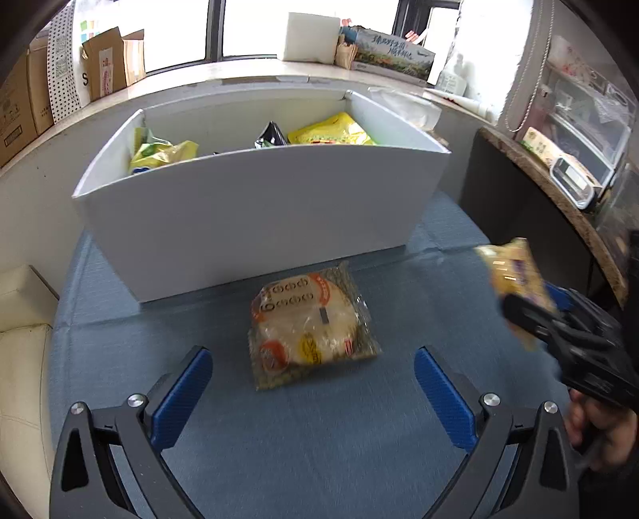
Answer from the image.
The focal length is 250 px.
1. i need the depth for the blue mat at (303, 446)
About 138 mm.
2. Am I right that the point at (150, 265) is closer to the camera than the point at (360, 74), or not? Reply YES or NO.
YES.
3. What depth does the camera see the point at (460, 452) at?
About 137 mm.
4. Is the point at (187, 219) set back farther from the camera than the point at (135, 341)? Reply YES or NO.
NO.
